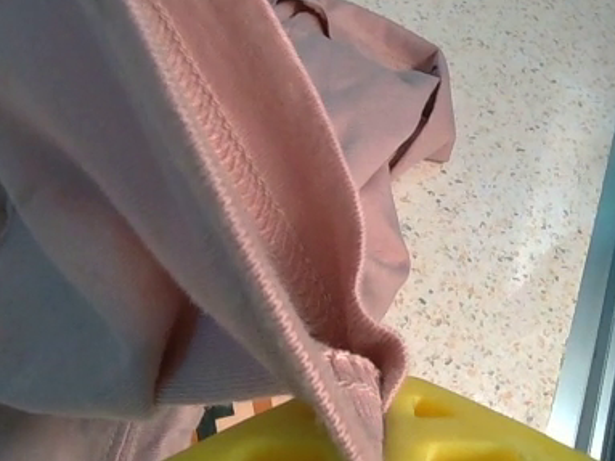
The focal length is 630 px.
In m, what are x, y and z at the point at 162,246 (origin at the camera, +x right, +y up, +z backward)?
(-0.016, -0.002, -0.072)

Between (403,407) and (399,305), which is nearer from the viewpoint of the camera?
(403,407)

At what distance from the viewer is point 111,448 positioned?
0.233 metres

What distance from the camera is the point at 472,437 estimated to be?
72mm

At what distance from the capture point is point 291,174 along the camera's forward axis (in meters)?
0.074

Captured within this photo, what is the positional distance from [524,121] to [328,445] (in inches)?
13.92

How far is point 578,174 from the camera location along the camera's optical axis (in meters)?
0.376

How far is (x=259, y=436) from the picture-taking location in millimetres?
75

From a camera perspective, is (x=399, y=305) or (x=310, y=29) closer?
(x=399, y=305)

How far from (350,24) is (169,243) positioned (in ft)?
1.043

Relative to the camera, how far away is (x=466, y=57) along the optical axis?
40.1 centimetres

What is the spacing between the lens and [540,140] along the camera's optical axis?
38.1cm

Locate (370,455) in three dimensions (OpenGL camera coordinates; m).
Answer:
(0.007, -0.024, -0.068)

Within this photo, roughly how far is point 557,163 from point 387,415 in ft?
1.108

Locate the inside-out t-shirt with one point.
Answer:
(52, 201)

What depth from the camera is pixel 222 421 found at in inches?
9.86

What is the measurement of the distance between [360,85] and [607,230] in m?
0.180

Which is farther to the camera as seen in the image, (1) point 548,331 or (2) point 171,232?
(1) point 548,331
